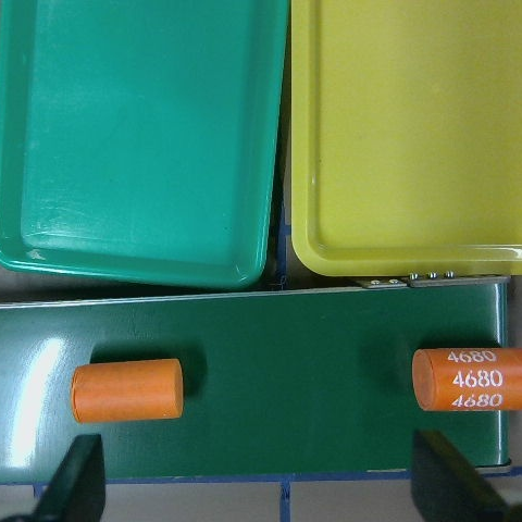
Which horizontal direction, as seen in the wrist camera image, should the yellow tray at pixel (427, 100) be moved so it's aligned with the gripper? Answer: Left
Keeping the teal tray at pixel (138, 106) where it is, which way must the yellow tray at pixel (427, 100) be moved to reach it, right or left? Answer: Left
do the fingertips overshoot the teal tray at pixel (138, 106) when the gripper goes 20 centimeters forward? Answer: No
